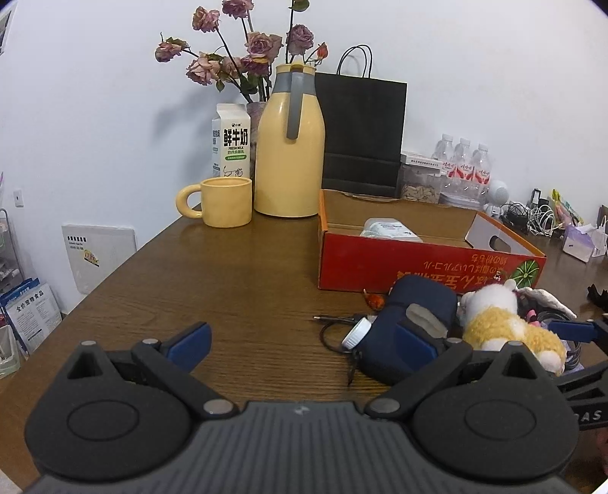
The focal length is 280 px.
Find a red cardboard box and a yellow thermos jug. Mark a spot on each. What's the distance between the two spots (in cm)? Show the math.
Red cardboard box: at (467, 251), depth ≈ 28.7 cm
Yellow thermos jug: at (292, 125), depth ≈ 46.0 cm
Difference in the image plane ≈ 30.2 cm
Depth difference = 46.0 - 28.7 = 17.3 cm
Distance = √(difference in the image plane² + depth difference²) = √(30.2² + 17.3²) = 34.8 cm
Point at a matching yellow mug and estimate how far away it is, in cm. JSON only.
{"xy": [224, 196], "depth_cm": 46.3}
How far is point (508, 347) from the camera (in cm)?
7.9
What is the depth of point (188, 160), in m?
0.762
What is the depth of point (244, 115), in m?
0.574
